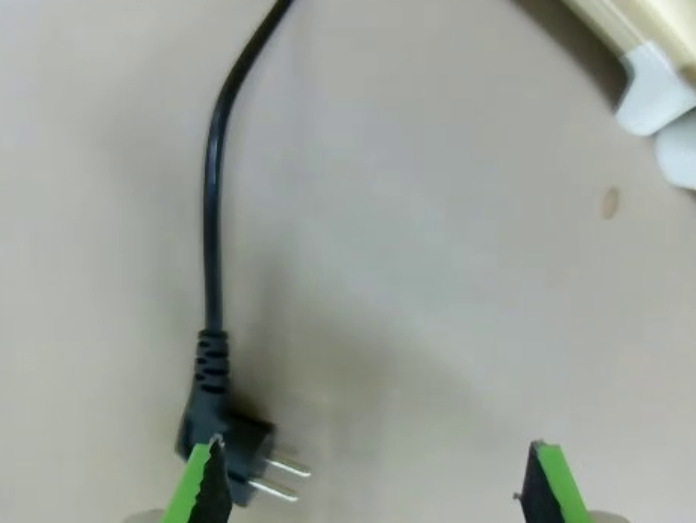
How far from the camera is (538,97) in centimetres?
23.6

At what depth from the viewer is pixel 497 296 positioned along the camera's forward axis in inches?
9.25

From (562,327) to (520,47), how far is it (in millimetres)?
133

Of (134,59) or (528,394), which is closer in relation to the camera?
(134,59)

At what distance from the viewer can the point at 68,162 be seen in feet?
0.694

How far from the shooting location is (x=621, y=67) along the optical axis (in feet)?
0.793

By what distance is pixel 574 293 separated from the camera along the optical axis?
0.240 meters

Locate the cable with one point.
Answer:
[213,219]

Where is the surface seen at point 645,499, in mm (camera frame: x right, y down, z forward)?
(164, 128, 248)

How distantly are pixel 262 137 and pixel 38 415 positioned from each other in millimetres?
158

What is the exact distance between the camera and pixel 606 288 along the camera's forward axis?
24.2cm

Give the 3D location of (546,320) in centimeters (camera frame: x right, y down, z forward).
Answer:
(9.1, 2.6, 23.8)

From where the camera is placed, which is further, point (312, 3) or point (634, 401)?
point (634, 401)

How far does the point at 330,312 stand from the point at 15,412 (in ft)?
0.499

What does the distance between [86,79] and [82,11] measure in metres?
0.035

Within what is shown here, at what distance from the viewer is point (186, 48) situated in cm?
21.7

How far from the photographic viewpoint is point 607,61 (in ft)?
0.789
